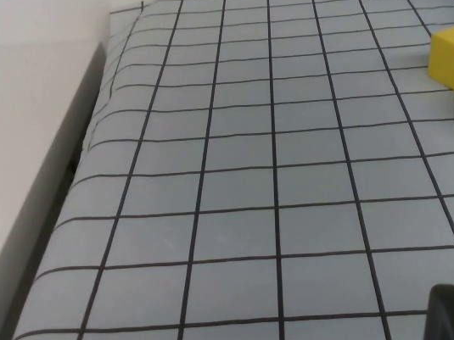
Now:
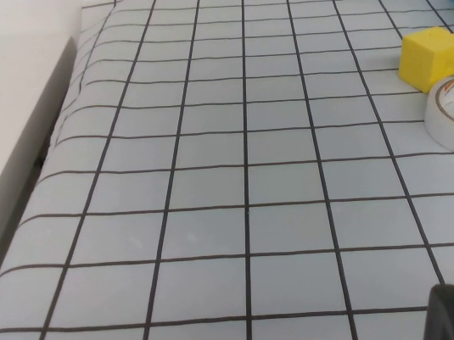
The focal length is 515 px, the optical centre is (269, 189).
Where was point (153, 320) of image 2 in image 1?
[186, 321]
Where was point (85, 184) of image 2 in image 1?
[118, 187]
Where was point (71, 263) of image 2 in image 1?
[106, 265]
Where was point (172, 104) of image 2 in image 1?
[201, 107]
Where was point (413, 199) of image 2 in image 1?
[446, 199]
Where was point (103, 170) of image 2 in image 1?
[134, 173]
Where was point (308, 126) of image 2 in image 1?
[336, 127]
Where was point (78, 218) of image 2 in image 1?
[112, 220]
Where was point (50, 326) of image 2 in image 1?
[87, 327]
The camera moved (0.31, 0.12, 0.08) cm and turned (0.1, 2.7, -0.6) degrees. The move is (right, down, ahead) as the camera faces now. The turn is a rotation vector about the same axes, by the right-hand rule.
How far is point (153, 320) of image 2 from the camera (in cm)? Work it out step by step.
Same point in image 1: (186, 321)
Lens distortion: small
Without the rotation = (186, 321) rotated by (-0.1, -2.7, 0.6) degrees = (159, 322)
Shift in x = 159 - 153 = 6 px, too small to triangulate
Estimated depth ≈ 25.9 cm
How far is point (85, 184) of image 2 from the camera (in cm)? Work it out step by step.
Same point in image 1: (118, 187)
Lens distortion: small
Without the rotation = (118, 187) rotated by (-0.1, -2.7, 0.6) degrees = (91, 186)
Shift in x = 91 - 85 = 6 px, too small to triangulate
Estimated depth ≈ 34.6 cm
